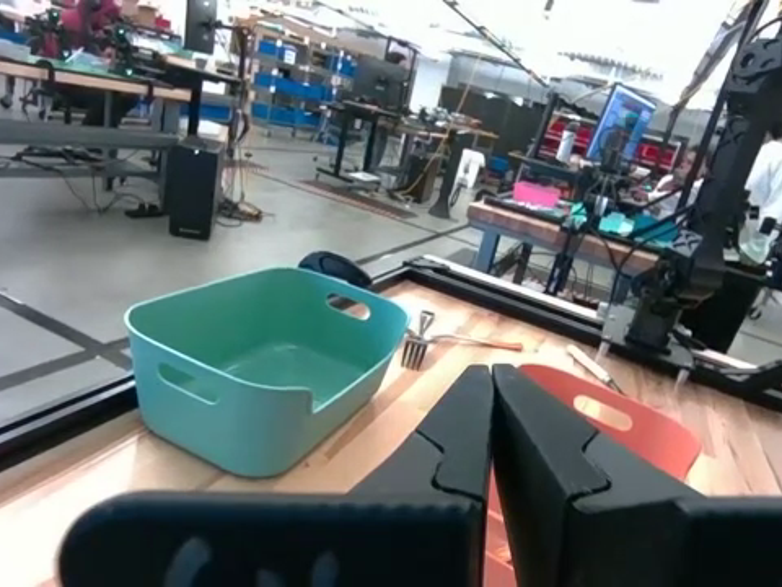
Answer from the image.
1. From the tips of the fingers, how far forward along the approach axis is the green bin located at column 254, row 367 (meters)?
0.32 meters.
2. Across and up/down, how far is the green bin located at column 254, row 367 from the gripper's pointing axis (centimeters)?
Left by 18 centimeters, down by 16 centimeters.
